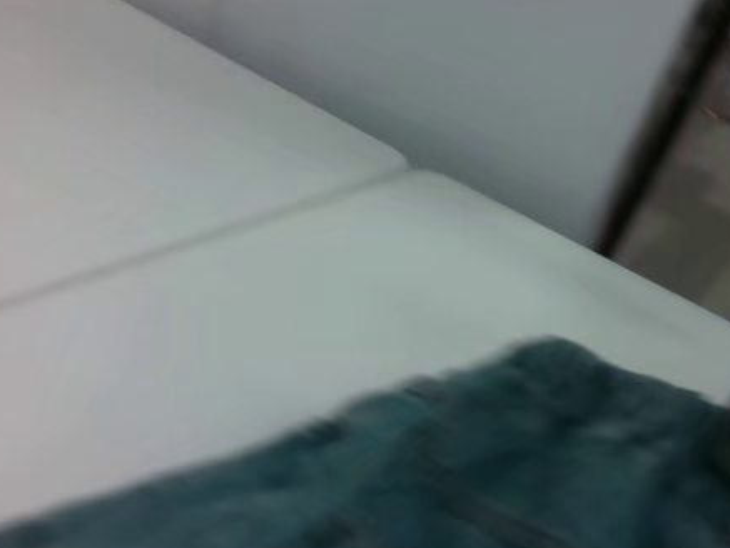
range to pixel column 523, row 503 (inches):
16.9
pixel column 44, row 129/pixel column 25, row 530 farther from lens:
pixel column 44, row 129
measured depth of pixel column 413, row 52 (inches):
34.1
